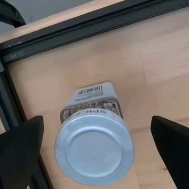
how far r the fingers from the black frame rail @ (70, 31)
Report lengths in millimeters. Roughly is fine. Leave out the unit. -> 96
